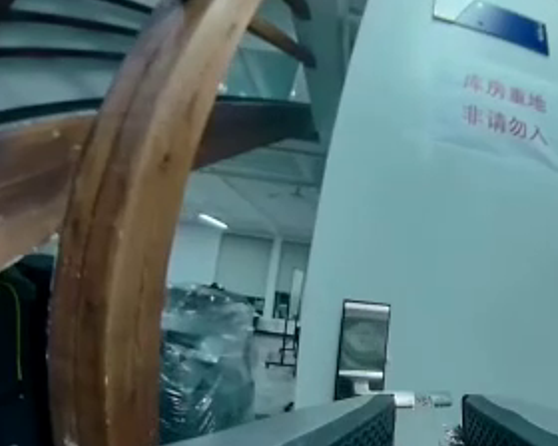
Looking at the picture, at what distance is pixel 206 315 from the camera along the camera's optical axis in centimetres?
105.8

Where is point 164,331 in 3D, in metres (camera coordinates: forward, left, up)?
(0.920, 0.350, -0.303)

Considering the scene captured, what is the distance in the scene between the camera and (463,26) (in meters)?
0.479

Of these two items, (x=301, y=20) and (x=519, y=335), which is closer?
(x=519, y=335)

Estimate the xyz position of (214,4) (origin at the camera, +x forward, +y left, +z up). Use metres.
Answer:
(0.587, 0.163, 0.426)

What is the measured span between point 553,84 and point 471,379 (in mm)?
610

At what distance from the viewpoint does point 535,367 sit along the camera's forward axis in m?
0.317

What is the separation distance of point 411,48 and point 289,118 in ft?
4.009

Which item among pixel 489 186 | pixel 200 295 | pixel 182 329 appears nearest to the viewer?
pixel 489 186

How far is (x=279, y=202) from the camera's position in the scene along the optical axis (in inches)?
128.38

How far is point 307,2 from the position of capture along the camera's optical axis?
121.4cm

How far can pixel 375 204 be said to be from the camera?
1.423ft

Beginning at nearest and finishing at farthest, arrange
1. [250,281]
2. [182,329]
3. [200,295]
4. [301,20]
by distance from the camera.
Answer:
[182,329] → [200,295] → [301,20] → [250,281]

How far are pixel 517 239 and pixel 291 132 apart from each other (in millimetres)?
1503

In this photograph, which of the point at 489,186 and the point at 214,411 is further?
the point at 214,411

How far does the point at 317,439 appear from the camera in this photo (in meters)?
0.072

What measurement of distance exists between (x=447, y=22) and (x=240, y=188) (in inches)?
119.36

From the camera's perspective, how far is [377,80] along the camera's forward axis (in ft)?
1.581

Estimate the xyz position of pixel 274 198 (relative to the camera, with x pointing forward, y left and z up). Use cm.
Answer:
(328.7, 5.4, 25.6)

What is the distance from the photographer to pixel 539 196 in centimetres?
37.5

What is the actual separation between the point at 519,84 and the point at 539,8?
11.61 inches

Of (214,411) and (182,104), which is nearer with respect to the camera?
(182,104)

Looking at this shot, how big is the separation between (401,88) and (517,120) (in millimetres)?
223
